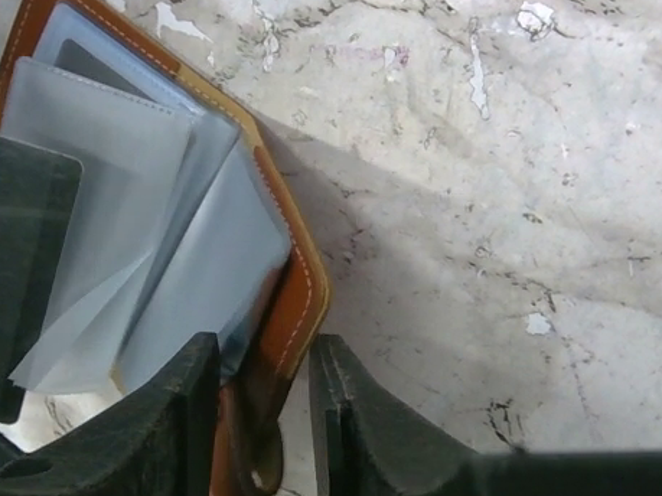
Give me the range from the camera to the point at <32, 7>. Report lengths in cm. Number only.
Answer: 18.9
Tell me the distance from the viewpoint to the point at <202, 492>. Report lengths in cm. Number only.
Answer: 11.8
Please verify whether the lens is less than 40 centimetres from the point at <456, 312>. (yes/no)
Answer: Yes.
